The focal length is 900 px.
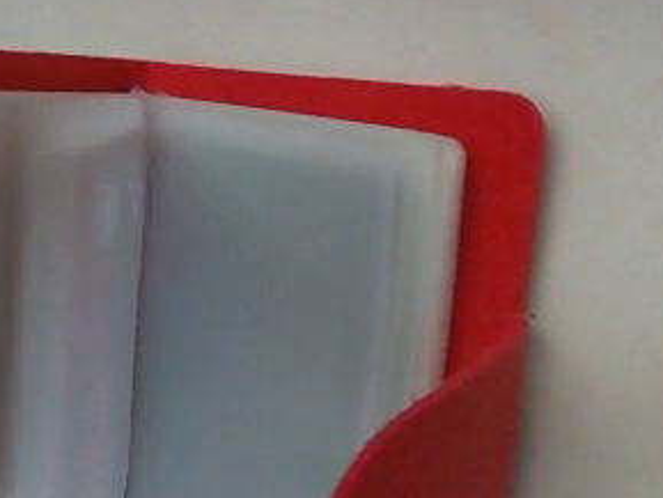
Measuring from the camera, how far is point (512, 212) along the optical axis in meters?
0.126

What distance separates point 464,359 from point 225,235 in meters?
0.048

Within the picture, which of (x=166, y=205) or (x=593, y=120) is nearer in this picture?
(x=593, y=120)

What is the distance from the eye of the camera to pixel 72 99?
14.7 centimetres

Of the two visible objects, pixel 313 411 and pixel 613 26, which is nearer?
pixel 613 26

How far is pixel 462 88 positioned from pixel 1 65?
6.8 cm

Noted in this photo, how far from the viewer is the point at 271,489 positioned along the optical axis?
153 millimetres

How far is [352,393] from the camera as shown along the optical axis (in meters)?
0.140

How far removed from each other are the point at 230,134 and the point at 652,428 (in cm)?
8.3

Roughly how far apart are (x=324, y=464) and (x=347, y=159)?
49 millimetres

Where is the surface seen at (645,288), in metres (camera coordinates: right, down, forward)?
(0.041, 0.005, 0.116)

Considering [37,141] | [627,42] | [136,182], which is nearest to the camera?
[627,42]

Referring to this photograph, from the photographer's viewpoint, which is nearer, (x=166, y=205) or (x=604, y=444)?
(x=604, y=444)

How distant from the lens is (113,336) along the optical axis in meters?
0.165

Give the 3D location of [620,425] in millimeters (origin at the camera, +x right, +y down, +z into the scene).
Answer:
(39, 24, 119)

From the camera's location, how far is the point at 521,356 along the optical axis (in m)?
0.122

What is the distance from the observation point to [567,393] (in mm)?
124

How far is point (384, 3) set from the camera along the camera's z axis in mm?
140

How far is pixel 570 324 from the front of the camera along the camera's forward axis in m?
0.123

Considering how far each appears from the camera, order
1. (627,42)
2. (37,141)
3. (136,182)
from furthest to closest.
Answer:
(136,182) > (37,141) > (627,42)

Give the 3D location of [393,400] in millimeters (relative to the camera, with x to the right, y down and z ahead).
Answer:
(9, 23, 136)

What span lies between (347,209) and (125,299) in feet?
0.167

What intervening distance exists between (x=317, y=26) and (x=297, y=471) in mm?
73
